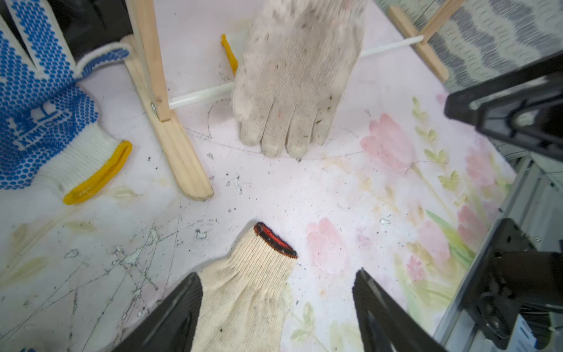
Camera-frame coordinates of the cream glove (x right, y up, z backward), in cm?
-3.5, -12.0, -20.9
Give me the signed offset of the ribbed cuff from the camera along each of the axes x right, y up, z backward, in cm.
-1.0, -8.7, -22.5
